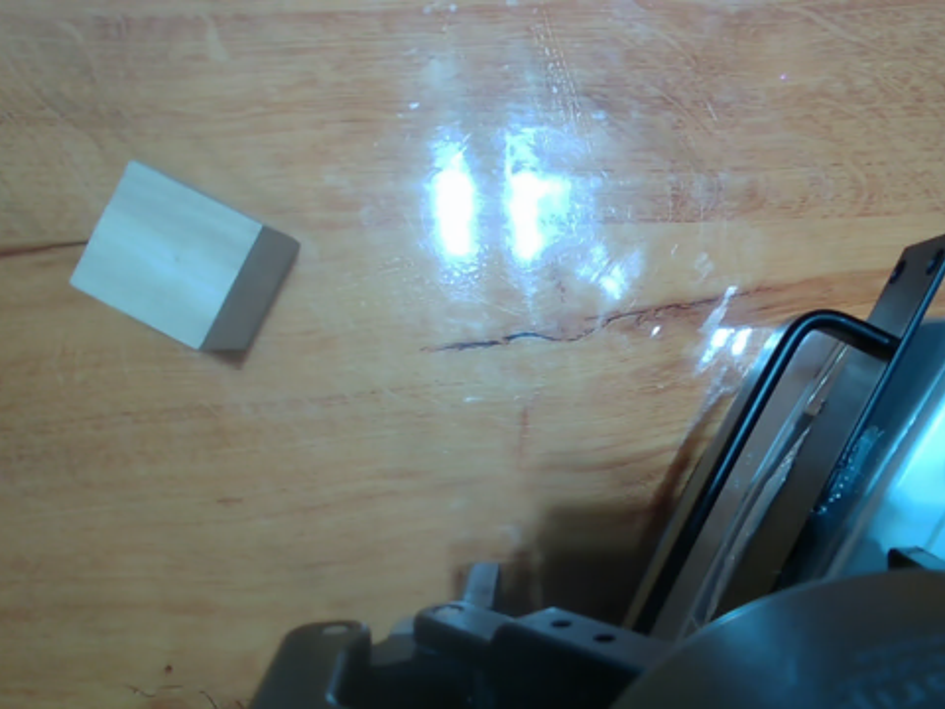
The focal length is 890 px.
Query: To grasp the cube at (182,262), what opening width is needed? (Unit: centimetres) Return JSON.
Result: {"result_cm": 7.9}
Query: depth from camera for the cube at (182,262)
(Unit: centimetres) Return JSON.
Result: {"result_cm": 36.7}
